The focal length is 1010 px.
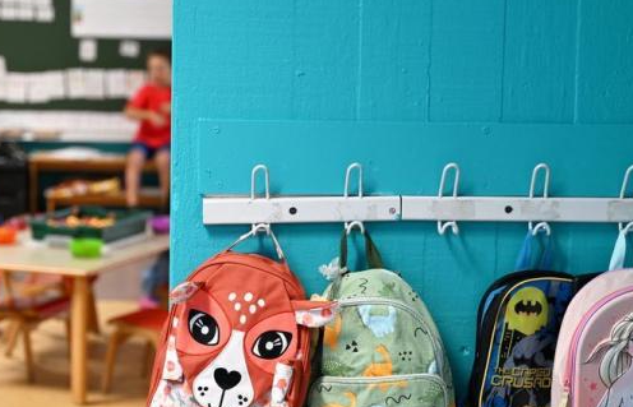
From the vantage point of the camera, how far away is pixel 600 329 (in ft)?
5.93

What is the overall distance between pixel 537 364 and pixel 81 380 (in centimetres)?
216

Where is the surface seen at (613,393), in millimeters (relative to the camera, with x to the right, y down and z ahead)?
(540, 346, 1831)

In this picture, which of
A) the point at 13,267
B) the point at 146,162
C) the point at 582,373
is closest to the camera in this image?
the point at 582,373

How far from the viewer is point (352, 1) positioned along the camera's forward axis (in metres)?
1.92

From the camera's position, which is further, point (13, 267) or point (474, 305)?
point (13, 267)

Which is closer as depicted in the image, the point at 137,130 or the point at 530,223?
the point at 530,223

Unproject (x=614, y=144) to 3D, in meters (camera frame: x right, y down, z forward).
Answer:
(0.59, -0.12, 1.98)

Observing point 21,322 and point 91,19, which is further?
point 91,19

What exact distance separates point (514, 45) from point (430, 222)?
1.25ft

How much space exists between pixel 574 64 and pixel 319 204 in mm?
571

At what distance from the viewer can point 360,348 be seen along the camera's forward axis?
183 centimetres

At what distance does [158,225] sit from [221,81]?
8.95ft

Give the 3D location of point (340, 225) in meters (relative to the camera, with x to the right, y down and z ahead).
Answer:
(0.05, 0.04, 1.96)

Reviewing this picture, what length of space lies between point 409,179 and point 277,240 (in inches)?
11.1

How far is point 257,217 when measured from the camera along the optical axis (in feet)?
6.30

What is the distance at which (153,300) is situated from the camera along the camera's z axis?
15.7 ft

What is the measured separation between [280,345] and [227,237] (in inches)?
10.0

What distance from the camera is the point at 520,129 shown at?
196 centimetres

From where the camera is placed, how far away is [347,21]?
1925 mm

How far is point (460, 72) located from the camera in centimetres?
195

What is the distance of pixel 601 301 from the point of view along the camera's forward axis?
5.95 feet

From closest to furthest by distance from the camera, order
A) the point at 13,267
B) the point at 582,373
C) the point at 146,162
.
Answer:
the point at 582,373
the point at 13,267
the point at 146,162
